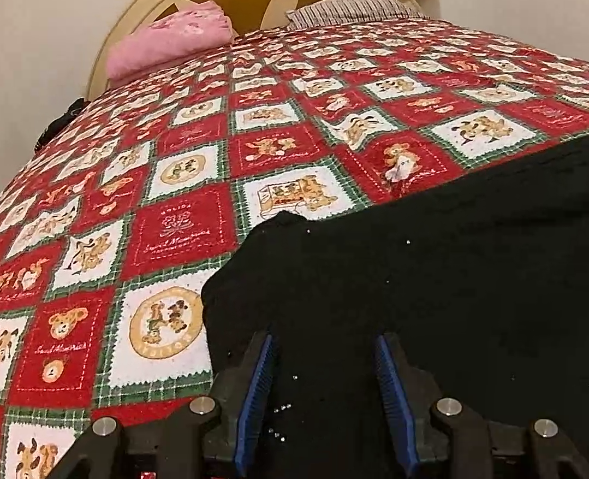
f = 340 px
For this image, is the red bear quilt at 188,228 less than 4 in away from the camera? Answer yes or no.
No.

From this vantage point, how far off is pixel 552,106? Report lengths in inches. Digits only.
9.5

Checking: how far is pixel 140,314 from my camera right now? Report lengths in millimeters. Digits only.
188

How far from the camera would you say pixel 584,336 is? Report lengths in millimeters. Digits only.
95

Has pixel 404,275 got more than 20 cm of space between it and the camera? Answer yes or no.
No.

